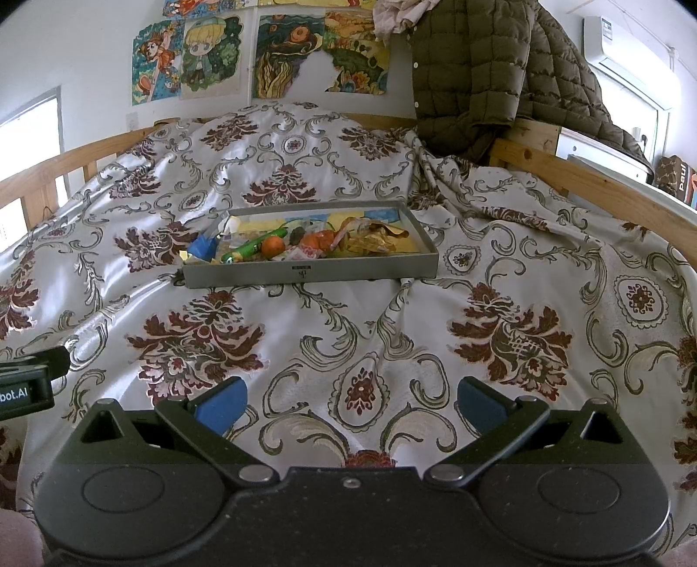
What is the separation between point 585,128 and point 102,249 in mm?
1119

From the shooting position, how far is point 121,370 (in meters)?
0.255

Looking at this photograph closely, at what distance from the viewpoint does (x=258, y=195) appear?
0.687m

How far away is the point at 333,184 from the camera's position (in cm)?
73.1

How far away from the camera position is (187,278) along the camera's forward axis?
406 millimetres

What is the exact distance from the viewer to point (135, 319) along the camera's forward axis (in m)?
0.328

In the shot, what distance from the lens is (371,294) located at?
41.5cm

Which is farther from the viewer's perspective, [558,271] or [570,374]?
[558,271]

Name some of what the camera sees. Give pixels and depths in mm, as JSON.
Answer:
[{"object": "green tube", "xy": [250, 248], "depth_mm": 443}, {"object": "grey tray", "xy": [304, 272], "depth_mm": 419}, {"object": "quilted olive jacket", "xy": [479, 78], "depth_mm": 662}, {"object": "wooden bed rail", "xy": [587, 183], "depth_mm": 442}, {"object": "orange fruit", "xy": [272, 246], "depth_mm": 448}, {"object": "patterned bedspread", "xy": [348, 349], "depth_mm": 344}]

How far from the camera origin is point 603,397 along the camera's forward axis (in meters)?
0.260

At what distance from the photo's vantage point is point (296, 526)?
0.134 ft

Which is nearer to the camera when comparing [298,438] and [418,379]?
[298,438]

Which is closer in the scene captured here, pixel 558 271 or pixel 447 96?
pixel 558 271

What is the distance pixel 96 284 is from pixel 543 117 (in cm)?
101.7

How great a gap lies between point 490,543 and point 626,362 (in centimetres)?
35.6

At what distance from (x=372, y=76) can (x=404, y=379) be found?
1.234m

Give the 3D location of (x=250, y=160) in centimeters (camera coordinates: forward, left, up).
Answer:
(72.5, 25.1, 34.6)

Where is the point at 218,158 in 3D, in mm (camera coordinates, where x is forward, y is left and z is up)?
(705, 333, 354)
